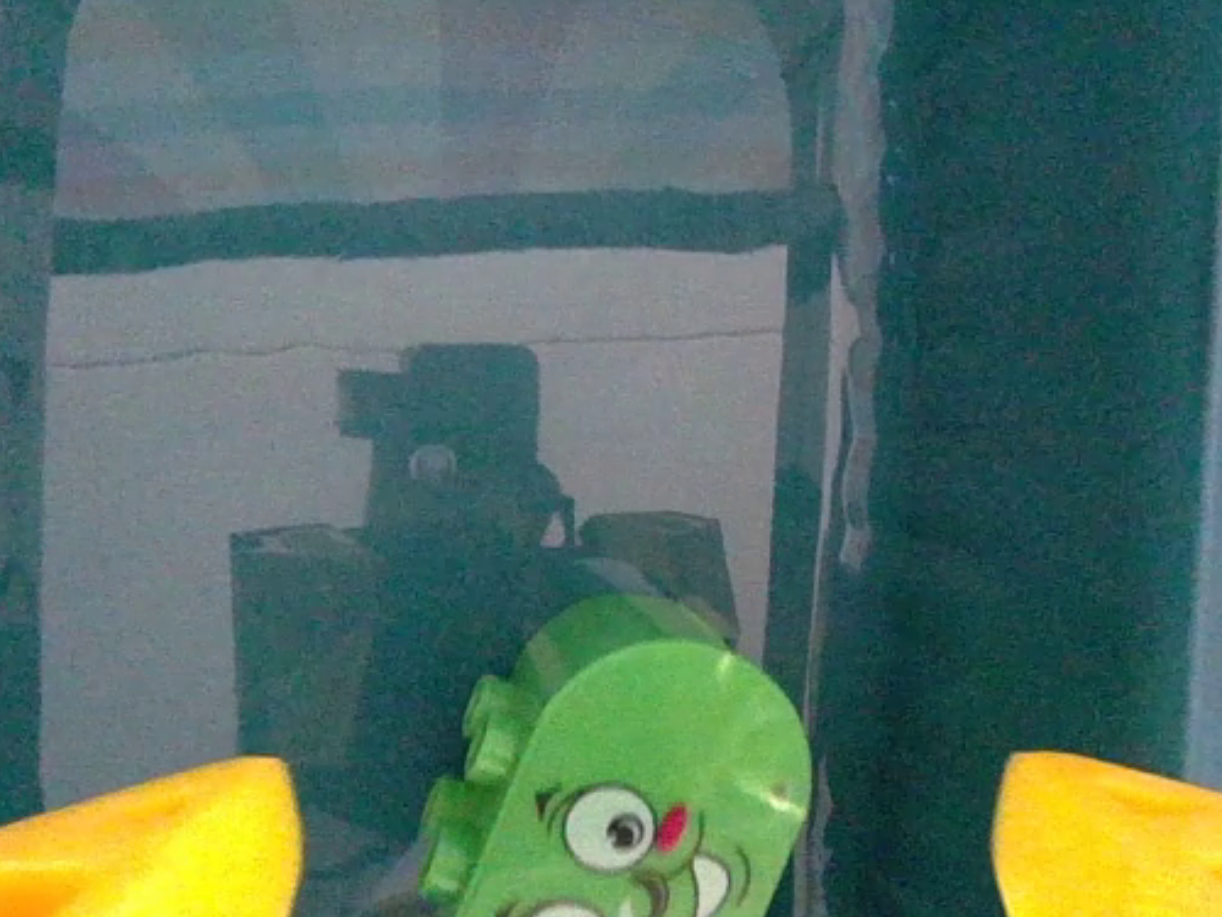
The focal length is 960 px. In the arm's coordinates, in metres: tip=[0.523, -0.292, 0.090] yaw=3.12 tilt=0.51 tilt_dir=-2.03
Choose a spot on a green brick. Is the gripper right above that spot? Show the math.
Green brick: at (629, 832)
Going straight down, the gripper lands at: (600, 737)
Offset right in the picture ~ 0.003 m
Offset up in the picture ~ -0.011 m
Picture right, in the arm's axes = (cos(yaw), sin(yaw)) = (cos(3.12), sin(3.12)) = (-1.000, 0.022)
Picture up, in the arm's axes = (-sin(yaw), cos(yaw)) = (-0.022, -1.000)
Move = offset right * picture right + offset up * picture up = 0.003 * (-1.000, 0.022) + (-0.011) * (-0.022, -1.000) = (-0.003, 0.011) m
New position = tip + move = (0.523, -0.292) + (-0.003, 0.011) = (0.520, -0.281) m
Length of the move = sqrt((-0.003)**2 + 0.011**2) = 0.011 m
Lined up (within 0.02 m)? 0.011 < 0.02, so yes
